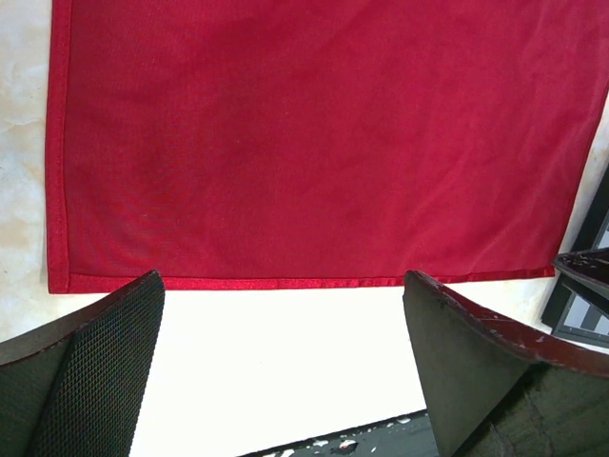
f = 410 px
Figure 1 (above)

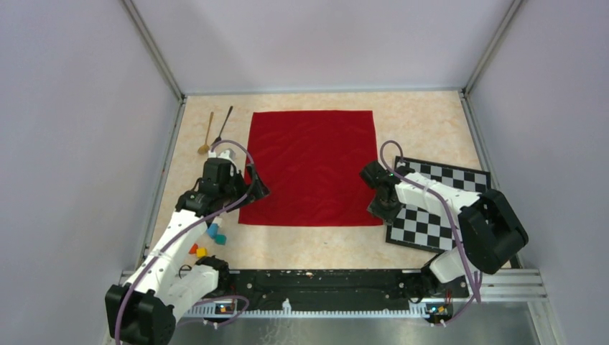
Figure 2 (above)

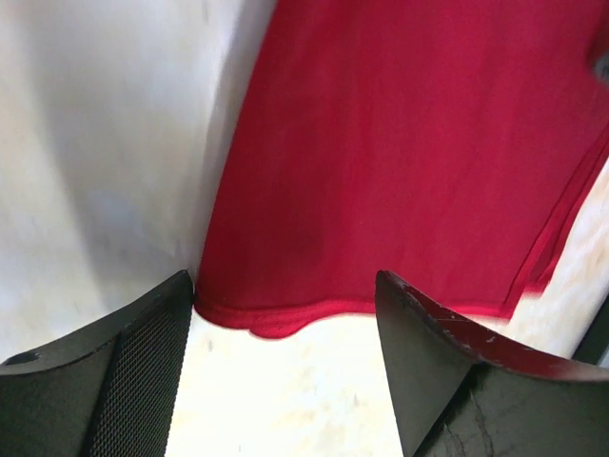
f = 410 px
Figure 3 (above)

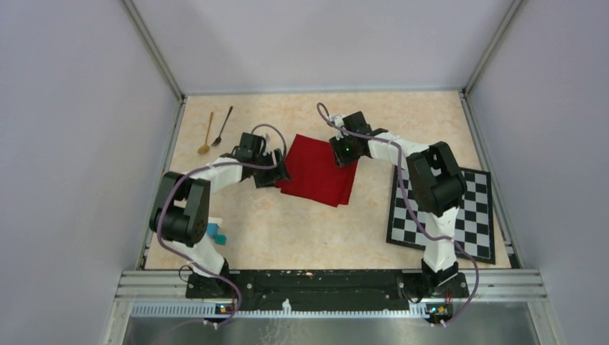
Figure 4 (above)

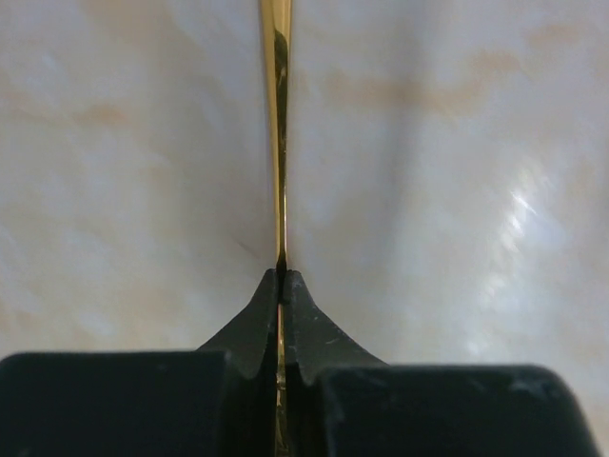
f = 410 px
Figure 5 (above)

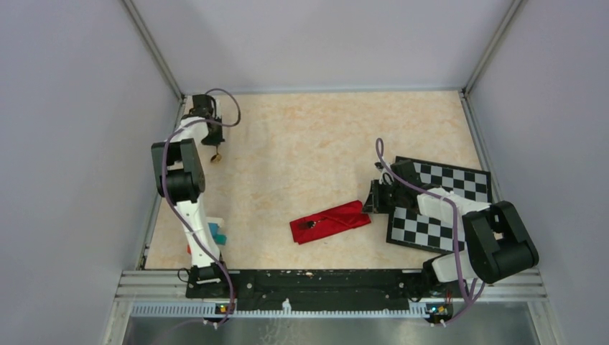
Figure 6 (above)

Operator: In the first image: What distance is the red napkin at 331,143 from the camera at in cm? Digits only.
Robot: 27.3
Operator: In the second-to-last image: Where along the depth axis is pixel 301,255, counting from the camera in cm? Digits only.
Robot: 14.9
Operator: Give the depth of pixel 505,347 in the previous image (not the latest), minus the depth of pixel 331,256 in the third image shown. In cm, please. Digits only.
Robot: -2.4
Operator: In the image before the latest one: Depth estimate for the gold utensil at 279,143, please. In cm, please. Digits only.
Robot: 13.6
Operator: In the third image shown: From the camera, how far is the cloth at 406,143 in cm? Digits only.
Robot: 17.7
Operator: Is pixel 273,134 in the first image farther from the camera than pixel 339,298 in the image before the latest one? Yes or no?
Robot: Yes.
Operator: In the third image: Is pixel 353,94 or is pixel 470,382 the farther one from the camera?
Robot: pixel 353,94
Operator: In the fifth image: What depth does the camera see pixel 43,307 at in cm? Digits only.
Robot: 16.2
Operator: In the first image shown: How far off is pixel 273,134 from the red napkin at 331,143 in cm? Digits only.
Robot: 4.3
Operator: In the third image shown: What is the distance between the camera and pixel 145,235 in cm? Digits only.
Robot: 13.5
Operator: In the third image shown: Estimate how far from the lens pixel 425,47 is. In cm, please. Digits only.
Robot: 16.1
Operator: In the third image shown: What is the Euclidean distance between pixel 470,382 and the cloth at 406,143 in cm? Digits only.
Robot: 12.2
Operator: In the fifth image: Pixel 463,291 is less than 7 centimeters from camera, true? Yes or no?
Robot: No.
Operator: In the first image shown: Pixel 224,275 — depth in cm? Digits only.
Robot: 25.9
